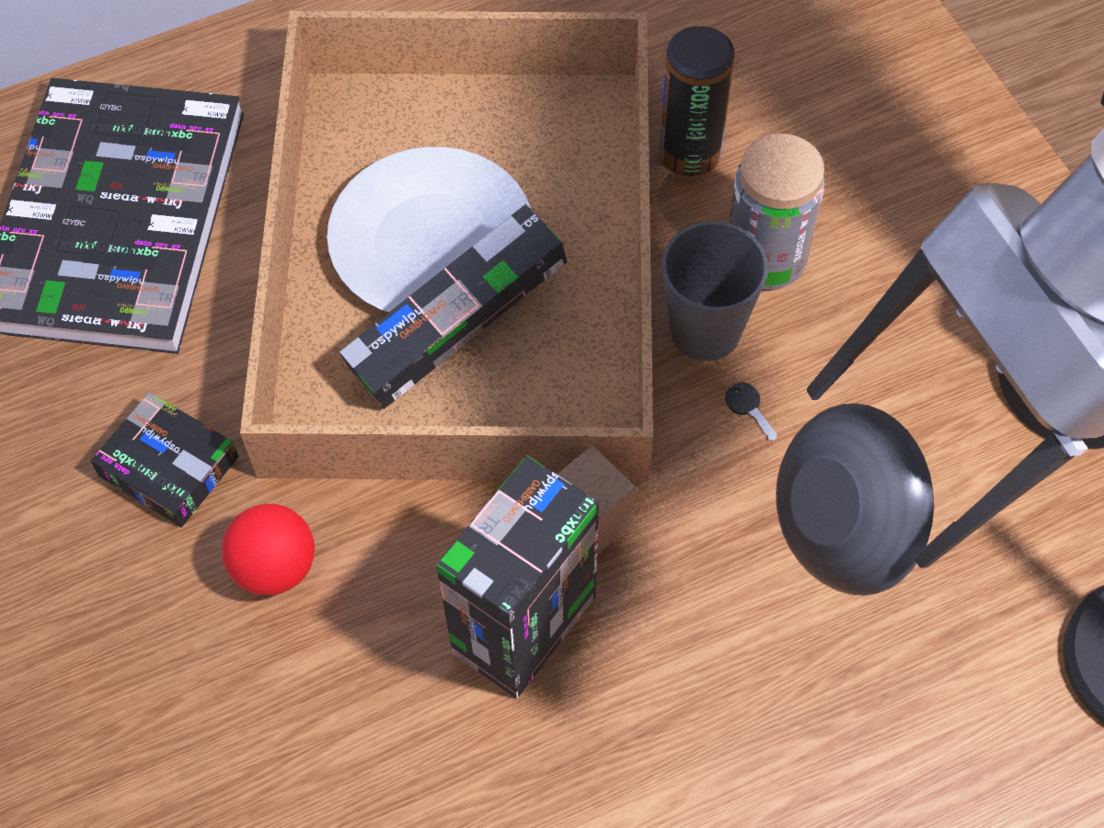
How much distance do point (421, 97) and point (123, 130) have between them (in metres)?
0.254

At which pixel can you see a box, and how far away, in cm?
[521, 575], 105.1 cm

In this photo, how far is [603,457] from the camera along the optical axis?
120.3cm

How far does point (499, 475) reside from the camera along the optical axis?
1.259 meters

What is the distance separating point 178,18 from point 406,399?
59.4 cm

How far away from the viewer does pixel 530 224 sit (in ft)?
4.205

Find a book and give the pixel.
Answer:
(114, 213)

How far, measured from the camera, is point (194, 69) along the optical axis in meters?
1.460

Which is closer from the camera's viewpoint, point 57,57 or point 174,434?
point 174,434

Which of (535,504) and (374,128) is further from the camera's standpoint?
(374,128)

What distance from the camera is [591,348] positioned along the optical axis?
4.324 feet

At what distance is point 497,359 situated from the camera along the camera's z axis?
1314 millimetres

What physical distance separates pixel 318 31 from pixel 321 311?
25.1cm

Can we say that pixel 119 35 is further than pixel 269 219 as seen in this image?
Yes

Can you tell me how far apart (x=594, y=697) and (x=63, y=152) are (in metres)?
0.644

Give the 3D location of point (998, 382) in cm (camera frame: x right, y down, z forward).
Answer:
(35.1, -2.5, 130.3)

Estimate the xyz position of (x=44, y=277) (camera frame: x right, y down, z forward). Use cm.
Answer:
(-40.8, -11.0, 133.1)

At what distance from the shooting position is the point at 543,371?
1.309m

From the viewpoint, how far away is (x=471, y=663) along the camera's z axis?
118.9 cm
